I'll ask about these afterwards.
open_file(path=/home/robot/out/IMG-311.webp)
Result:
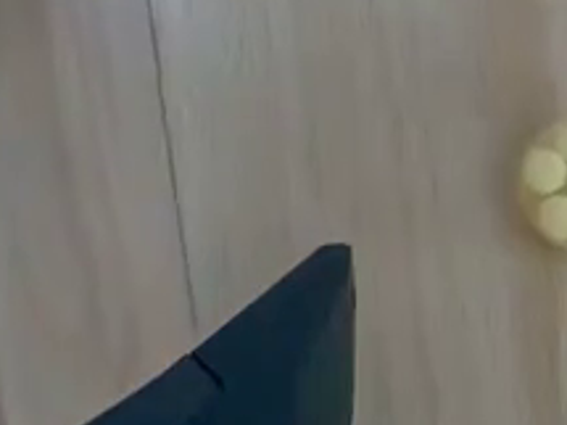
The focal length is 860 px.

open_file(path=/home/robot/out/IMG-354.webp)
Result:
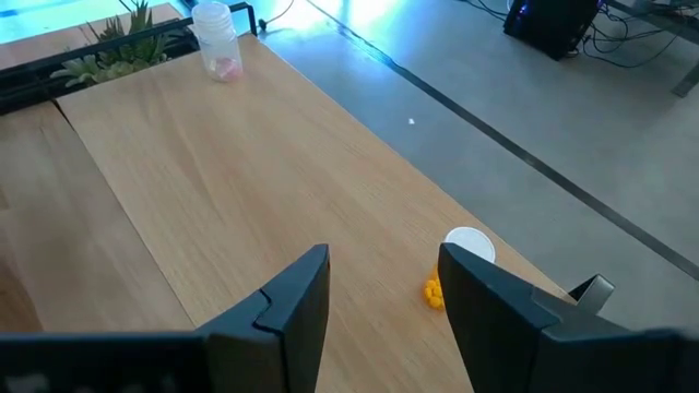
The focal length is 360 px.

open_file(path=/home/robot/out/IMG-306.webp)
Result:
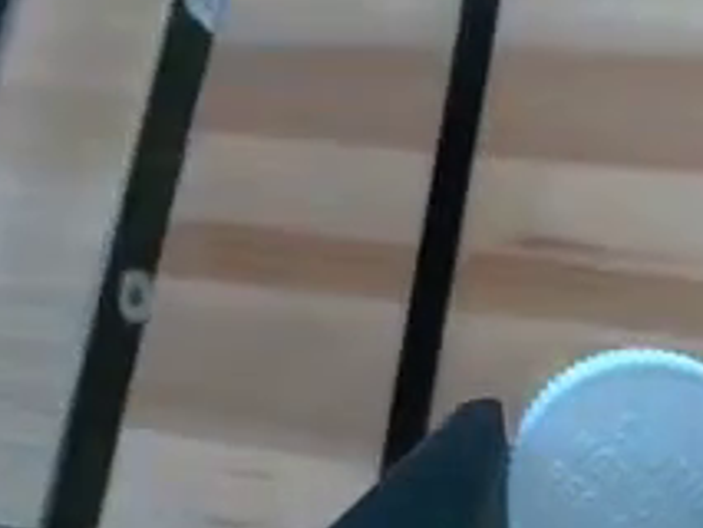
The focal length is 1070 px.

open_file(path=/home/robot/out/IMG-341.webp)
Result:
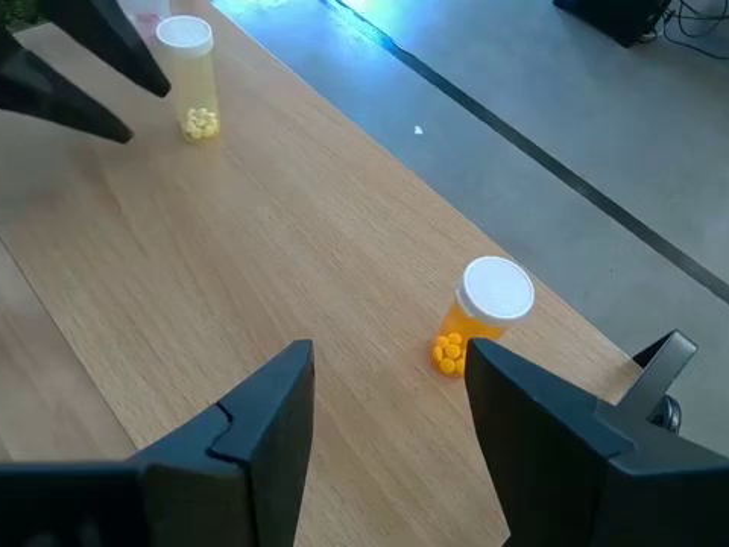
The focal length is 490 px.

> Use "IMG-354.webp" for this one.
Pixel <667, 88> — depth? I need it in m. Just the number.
2.153
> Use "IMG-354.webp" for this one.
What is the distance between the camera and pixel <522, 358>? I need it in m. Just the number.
0.064
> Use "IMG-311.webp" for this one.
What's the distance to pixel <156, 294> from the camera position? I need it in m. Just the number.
0.272
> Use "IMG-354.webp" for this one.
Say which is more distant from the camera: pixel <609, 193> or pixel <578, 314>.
pixel <609, 193>
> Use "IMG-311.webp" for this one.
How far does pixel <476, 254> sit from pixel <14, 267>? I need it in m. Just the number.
0.179
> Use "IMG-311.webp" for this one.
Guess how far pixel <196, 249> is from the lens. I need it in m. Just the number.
0.131
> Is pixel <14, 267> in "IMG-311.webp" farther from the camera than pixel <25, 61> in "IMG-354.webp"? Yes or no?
no
